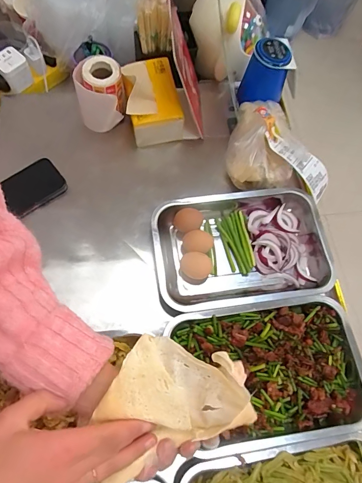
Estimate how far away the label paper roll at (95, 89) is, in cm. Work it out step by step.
Edges: (91, 56), (106, 132)
Real size ≈ 15.3 cm
Apparent size = sqrt((106 - 91)^2 + (132 - 56)^2) = 77 px
Focal length ≈ 340 px
Distance from the camera = focal length * real size / apparent size = 340 * 15.3 / 77 = 67.6 cm
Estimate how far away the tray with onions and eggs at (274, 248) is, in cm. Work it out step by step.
Edges: (154, 266), (327, 242)
Real size ≈ 32.3 cm
Apparent size = sqrt((327 - 154)^2 + (266 - 242)^2) = 175 px
Distance from the camera = focal length * real size / apparent size = 340 * 32.3 / 175 = 62.8 cm
